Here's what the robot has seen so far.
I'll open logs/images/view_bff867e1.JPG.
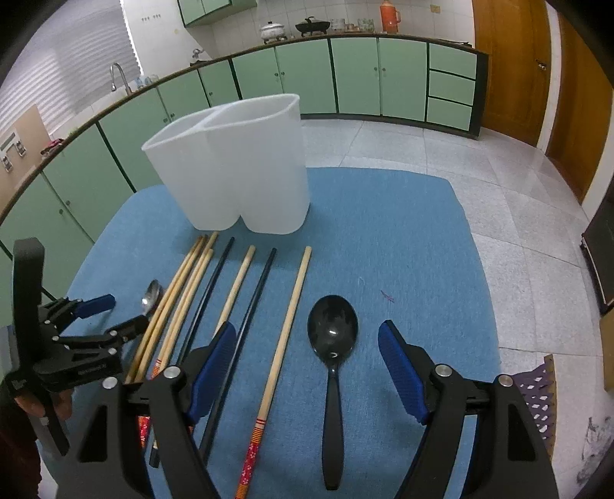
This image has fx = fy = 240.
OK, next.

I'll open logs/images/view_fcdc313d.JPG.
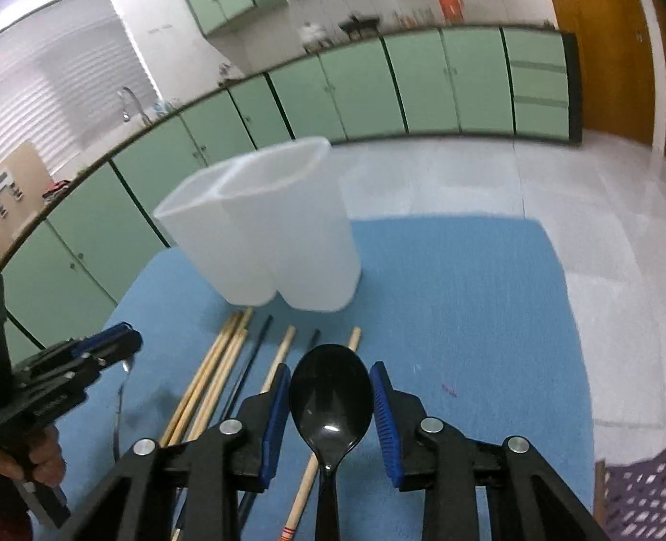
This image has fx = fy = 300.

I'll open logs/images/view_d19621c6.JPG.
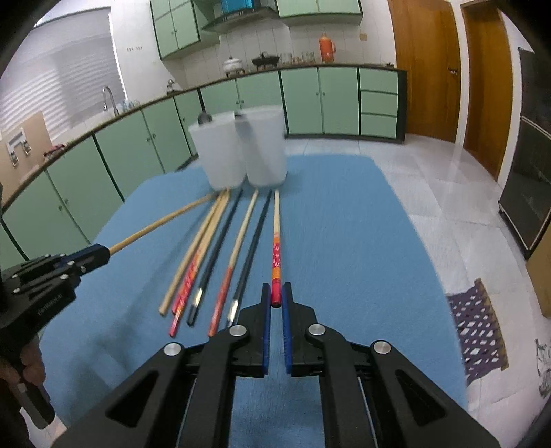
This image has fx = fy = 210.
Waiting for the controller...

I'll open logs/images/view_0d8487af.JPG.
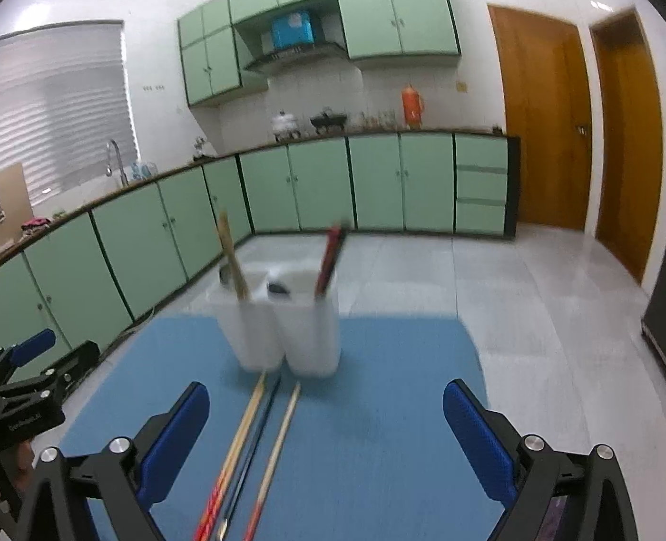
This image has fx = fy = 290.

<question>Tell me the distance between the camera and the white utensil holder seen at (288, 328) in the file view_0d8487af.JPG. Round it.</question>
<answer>12 inches</answer>
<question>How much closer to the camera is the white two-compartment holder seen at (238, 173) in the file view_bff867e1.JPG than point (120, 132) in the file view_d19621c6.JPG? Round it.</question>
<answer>38 inches</answer>
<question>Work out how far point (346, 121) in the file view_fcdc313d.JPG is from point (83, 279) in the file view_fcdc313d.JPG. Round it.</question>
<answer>76 inches</answer>
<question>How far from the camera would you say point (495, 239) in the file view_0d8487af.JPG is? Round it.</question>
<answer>76 inches</answer>
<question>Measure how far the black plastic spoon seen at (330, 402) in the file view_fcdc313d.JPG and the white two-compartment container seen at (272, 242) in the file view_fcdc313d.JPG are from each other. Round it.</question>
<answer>5 inches</answer>
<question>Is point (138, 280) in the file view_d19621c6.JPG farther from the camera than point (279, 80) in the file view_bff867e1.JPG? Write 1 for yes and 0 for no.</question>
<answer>0</answer>
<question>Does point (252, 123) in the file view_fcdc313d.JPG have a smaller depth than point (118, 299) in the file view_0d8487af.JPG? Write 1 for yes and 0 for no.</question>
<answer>0</answer>
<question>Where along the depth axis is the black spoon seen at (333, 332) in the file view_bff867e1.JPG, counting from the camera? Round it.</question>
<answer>6 inches</answer>
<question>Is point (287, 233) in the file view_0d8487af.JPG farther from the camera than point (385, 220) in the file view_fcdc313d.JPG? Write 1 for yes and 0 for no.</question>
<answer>1</answer>
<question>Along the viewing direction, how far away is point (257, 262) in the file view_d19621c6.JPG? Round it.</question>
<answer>9 inches</answer>
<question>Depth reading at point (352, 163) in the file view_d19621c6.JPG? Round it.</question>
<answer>15 inches</answer>
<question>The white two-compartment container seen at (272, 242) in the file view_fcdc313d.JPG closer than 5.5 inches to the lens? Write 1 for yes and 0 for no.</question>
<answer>0</answer>
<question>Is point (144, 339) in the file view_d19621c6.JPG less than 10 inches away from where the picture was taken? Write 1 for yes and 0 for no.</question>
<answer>1</answer>
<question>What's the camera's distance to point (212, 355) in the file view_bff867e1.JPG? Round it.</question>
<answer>3 inches</answer>
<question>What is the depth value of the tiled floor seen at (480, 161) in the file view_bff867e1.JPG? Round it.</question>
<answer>45 inches</answer>
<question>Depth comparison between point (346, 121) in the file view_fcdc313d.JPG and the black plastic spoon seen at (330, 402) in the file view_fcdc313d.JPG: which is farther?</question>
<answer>Point (346, 121) in the file view_fcdc313d.JPG</answer>
